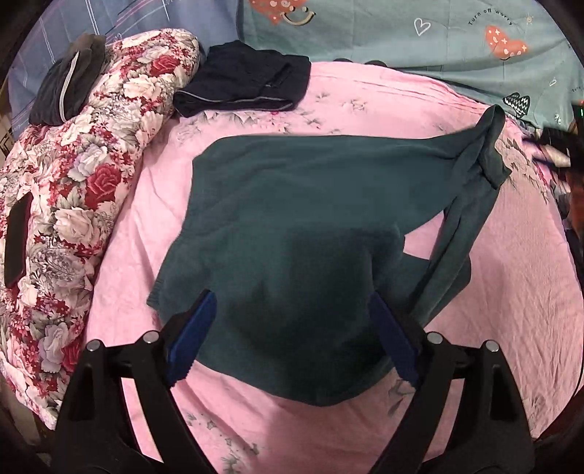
Determine whether the spot at (257, 211) is positioned farther from the camera than the spot at (241, 159). True or false?
false
So is the spot at (133, 186) further from the camera than 7 inches, would you say? True or false?
true
Distance from camera to the spot at (293, 299): does it exceed 3.4 inches? True or false?
true
Would you say the spot at (366, 152) lies more than 5 inches from where the camera is? True or false?
true
